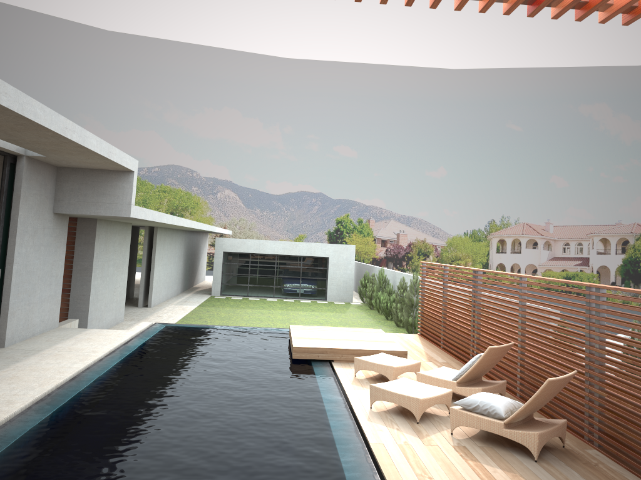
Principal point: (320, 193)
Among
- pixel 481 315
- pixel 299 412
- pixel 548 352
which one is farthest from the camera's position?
pixel 481 315

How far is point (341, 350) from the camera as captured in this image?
9.57 meters

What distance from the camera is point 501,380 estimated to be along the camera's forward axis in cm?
762

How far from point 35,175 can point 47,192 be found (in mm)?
642

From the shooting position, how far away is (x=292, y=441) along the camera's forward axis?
5646 millimetres

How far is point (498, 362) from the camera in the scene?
8496 mm

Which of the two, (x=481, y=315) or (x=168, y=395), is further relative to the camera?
(x=481, y=315)

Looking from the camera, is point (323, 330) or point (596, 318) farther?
point (323, 330)

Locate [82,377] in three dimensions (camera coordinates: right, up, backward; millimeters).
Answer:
(-3303, -2558, -7670)

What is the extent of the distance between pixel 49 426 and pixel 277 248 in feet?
69.3

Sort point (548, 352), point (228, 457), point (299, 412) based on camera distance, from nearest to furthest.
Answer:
point (228, 457) < point (299, 412) < point (548, 352)

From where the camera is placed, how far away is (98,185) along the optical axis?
434 inches

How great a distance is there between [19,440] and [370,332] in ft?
24.3

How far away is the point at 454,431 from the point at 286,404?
2056mm

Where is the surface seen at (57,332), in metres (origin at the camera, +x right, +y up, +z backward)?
(-5.20, -2.75, -10.96)

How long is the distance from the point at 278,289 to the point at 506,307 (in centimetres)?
1928

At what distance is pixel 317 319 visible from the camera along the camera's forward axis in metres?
19.7

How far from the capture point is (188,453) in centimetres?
519

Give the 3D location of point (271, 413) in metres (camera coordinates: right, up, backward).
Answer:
(-0.58, -2.60, -6.54)

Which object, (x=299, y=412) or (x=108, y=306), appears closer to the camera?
(x=299, y=412)

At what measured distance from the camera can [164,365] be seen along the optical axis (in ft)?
28.5

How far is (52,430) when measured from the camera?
18.3 ft

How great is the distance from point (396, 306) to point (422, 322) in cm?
618
